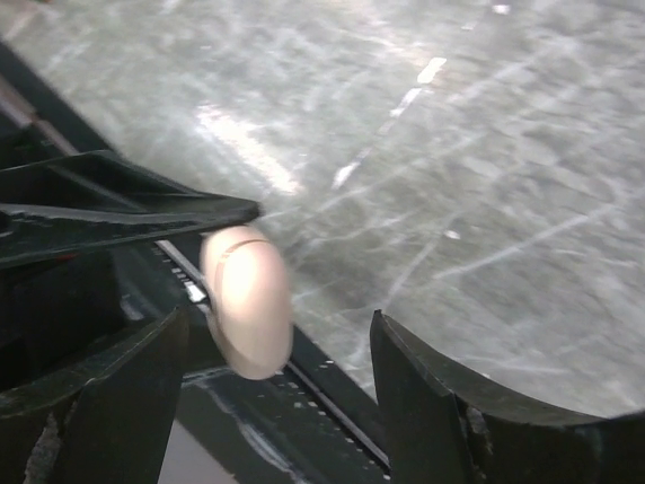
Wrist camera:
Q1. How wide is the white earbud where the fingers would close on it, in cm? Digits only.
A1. 2.6

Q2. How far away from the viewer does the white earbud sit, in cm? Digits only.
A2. 13.7

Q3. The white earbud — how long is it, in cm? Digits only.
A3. 5.2

